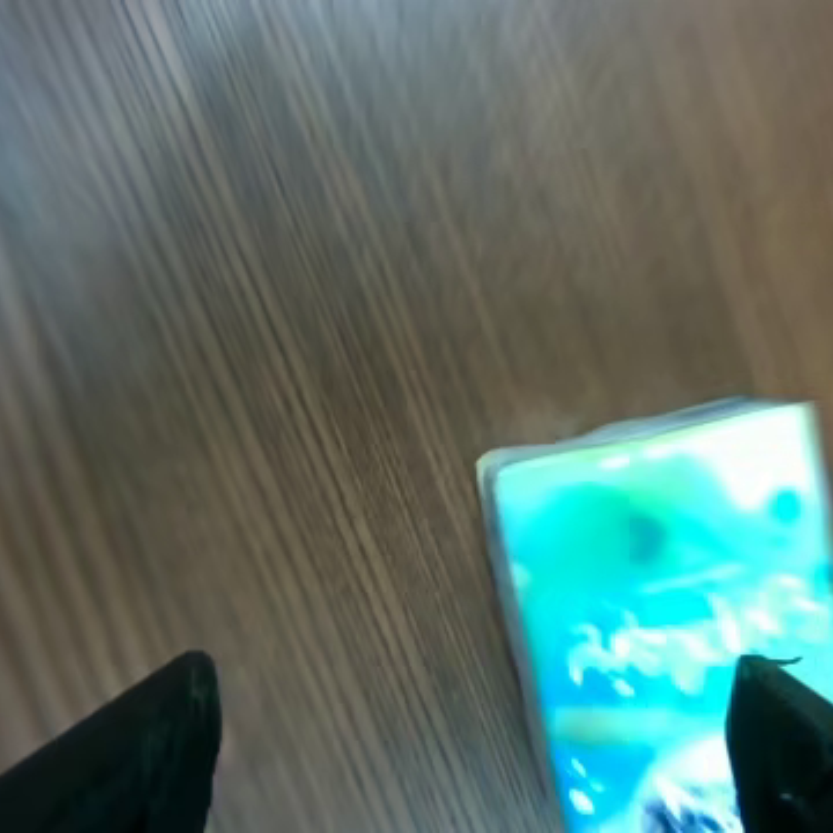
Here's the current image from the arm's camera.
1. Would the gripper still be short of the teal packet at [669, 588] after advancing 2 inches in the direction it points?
Nope
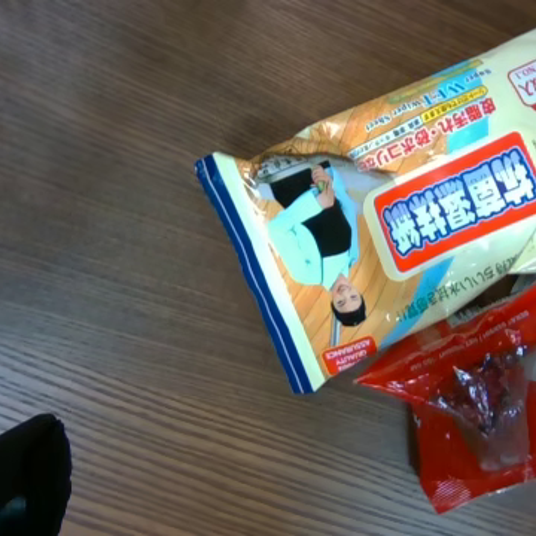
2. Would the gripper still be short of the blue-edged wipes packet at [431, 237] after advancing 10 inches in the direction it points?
Nope
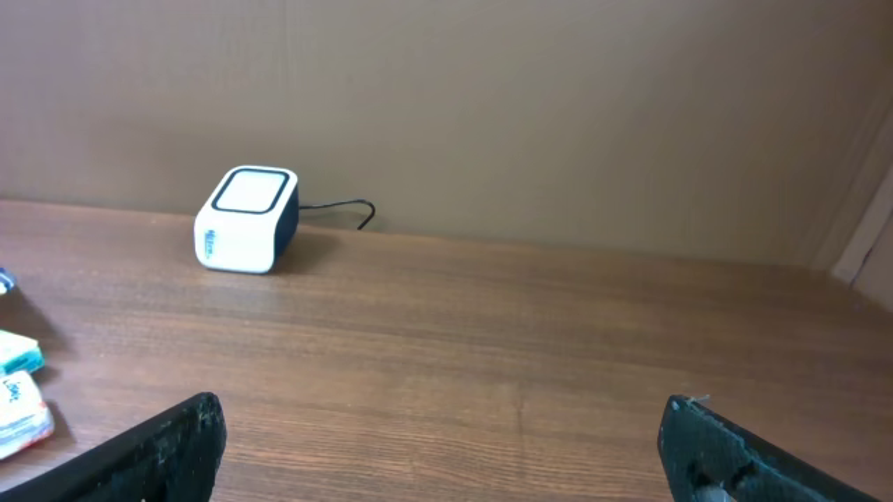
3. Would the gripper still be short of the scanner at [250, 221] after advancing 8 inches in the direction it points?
Yep
